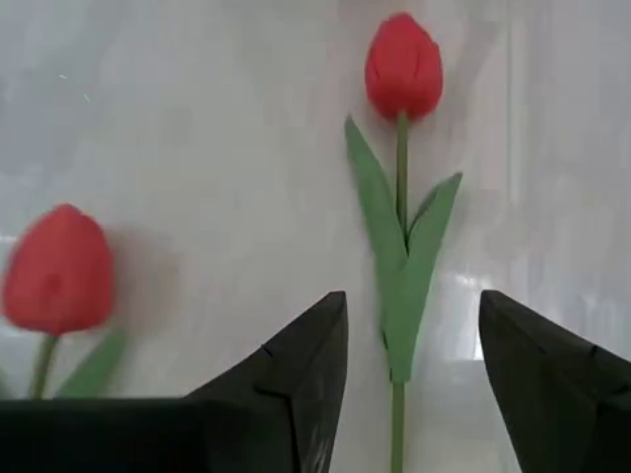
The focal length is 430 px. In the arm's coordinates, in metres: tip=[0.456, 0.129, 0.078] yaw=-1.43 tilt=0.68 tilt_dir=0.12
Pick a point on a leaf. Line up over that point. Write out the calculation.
Leaf: at (86, 385)
Spot straight below the gripper: (396, 335)
Gap right in the image ≈ -0.119 m
Gap up in the image ≈ -0.020 m
Image right, in the arm's axes = (cos(yaw), sin(yaw)) = (cos(-1.43), sin(-1.43)) = (0.140, -0.990)
Image up, in the arm's axes = (-sin(yaw), cos(yaw)) = (0.990, 0.140)
Move = gap right · image right + gap up · image up = -0.119 · (0.140, -0.990) + (-0.020) · (0.990, 0.140) = (-0.036, 0.115) m
New position = tip + move = (0.456, 0.129) + (-0.036, 0.115) = (0.420, 0.244) m
Length of the move = √((-0.036)² + 0.115²) = 0.121 m
Lined up before moving (within 0.02 m)? 0.121 ≥ 0.02, so no
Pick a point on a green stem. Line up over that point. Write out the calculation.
Green stem: at (50, 339)
Spot straight below the gripper: (396, 335)
Gap right in the image ≈ -0.132 m
Gap up in the image ≈ -0.004 m
Image right, in the arm's axes = (cos(yaw), sin(yaw)) = (cos(-1.43), sin(-1.43)) = (0.140, -0.990)
Image up, in the arm's axes = (-sin(yaw), cos(yaw)) = (0.990, 0.140)
Move = gap right · image right + gap up · image up = -0.132 · (0.140, -0.990) + (-0.004) · (0.990, 0.140) = (-0.022, 0.130) m
New position = tip + move = (0.456, 0.129) + (-0.022, 0.130) = (0.434, 0.259) m
Length of the move = √((-0.022)² + 0.130²) = 0.132 m
Lined up before moving (within 0.02 m)? 0.132 ≥ 0.02, so no
